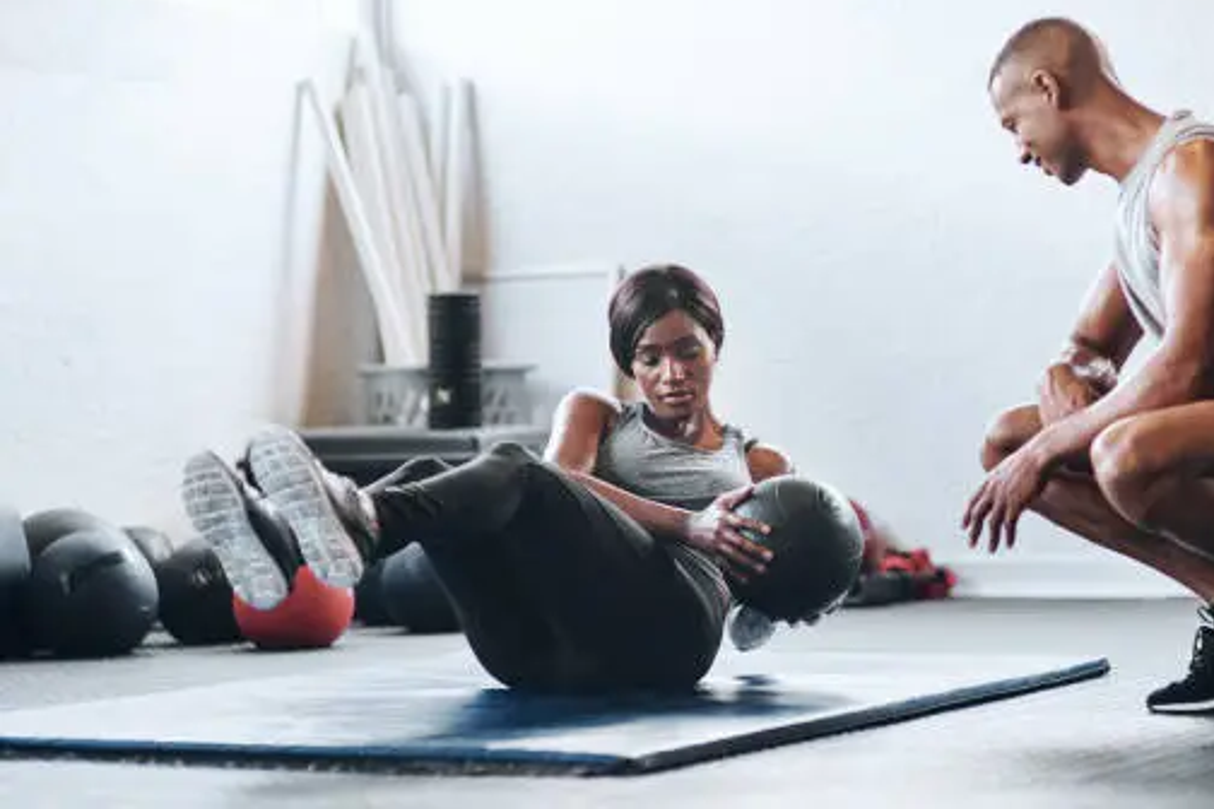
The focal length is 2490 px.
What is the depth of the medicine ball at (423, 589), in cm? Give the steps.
Endpoints: (408, 546), (452, 632)
Physical size ≈ 24.3 cm
Size in pixels = √((452 − 408)² + (632 − 546)²) = 97 px
Depth = focal length × physical size ÷ size in pixels = 2490 × 24.3 ÷ 97 = 623.8 cm
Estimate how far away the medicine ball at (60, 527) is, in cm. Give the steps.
Endpoints: (31, 559), (112, 524)
Physical size ≈ 20.8 cm
Size in pixels = √((112 − 31)² + (559 − 524)²) = 88 px
Depth = focal length × physical size ÷ size in pixels = 2490 × 20.8 ÷ 88 = 588.5 cm
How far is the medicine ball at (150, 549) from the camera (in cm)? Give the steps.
Endpoints: (125, 526), (158, 568)
Physical size ≈ 13.3 cm
Size in pixels = √((158 − 125)² + (568 − 526)²) = 53 px
Depth = focal length × physical size ÷ size in pixels = 2490 × 13.3 ÷ 53 = 624.8 cm
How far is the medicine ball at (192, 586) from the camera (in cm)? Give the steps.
Endpoints: (197, 539), (197, 645)
Physical size ≈ 25.8 cm
Size in pixels = 645 − 539 = 106 px
Depth = focal length × physical size ÷ size in pixels = 2490 × 25.8 ÷ 106 = 606.1 cm
